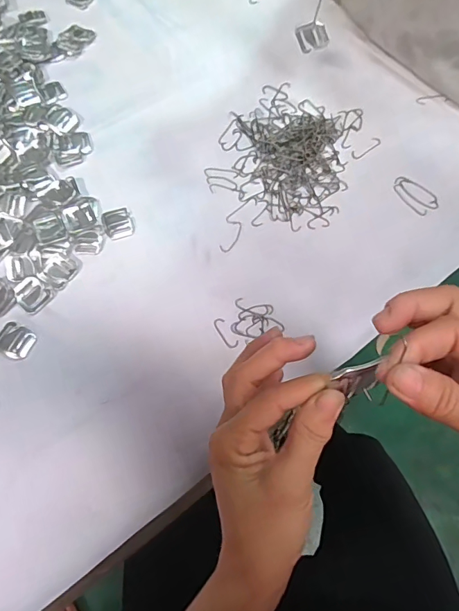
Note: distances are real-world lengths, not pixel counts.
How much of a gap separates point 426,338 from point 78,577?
1.081 ft

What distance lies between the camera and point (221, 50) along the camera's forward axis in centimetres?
56.3

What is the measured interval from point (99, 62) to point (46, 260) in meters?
0.29

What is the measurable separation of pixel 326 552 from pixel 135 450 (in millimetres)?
272

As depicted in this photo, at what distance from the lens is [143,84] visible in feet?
1.74

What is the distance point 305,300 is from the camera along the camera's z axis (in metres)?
0.43

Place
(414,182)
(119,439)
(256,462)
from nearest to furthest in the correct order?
1. (256,462)
2. (119,439)
3. (414,182)

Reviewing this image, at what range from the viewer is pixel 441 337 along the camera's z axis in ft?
0.63

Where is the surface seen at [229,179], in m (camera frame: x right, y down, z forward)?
(0.000, -0.145, 0.484)

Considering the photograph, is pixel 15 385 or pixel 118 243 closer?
pixel 15 385

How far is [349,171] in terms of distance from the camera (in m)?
0.49

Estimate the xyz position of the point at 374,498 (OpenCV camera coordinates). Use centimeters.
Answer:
(16.8, 22.3, 48.5)

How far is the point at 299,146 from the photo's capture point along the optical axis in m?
0.50

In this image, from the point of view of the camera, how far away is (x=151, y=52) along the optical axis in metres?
0.55

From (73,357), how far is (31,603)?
19.8 centimetres

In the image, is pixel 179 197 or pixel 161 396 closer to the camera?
pixel 161 396

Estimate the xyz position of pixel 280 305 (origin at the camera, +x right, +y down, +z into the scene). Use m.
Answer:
(0.052, 0.000, 0.429)

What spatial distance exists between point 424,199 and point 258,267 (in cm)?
21.4

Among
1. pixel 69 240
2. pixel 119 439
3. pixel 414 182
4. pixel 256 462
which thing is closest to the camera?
pixel 256 462

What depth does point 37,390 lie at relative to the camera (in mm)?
389

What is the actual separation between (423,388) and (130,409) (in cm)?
27.8

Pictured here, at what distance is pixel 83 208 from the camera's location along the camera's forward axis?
1.487 ft

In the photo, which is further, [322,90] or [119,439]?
[322,90]
